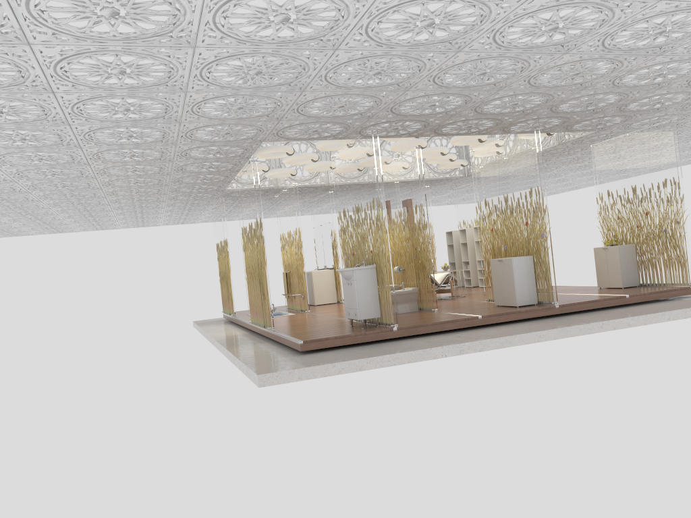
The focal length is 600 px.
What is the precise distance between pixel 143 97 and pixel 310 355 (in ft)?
11.3

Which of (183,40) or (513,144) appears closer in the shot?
(183,40)

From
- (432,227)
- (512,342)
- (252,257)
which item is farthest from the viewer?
(432,227)

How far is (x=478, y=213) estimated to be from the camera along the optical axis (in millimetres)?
10145

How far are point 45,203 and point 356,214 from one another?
7.58m

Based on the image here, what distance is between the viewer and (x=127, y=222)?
58.8ft

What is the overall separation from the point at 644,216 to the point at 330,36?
23.6ft

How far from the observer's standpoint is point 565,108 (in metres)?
8.65

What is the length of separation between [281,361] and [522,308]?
3659 mm

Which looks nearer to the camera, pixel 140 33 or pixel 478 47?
pixel 140 33

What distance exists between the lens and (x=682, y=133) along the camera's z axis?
39.1ft

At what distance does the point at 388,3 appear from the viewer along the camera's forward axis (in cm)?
452

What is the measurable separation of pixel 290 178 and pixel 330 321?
5332mm

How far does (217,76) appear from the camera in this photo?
5.78m

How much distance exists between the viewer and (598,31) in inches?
219

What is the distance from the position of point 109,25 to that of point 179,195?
30.0ft

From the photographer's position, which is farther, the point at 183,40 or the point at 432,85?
the point at 432,85

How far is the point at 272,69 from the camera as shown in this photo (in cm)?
572

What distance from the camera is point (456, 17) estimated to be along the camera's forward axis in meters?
4.91

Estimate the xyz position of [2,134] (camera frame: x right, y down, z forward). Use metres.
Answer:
(-4.01, -1.45, 6.99)

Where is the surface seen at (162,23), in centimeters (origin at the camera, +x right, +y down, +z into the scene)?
(-136, -175, 446)

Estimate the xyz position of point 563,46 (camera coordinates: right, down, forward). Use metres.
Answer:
(2.15, -2.09, 5.90)

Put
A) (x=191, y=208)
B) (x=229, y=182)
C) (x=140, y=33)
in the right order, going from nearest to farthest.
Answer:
(x=140, y=33)
(x=229, y=182)
(x=191, y=208)
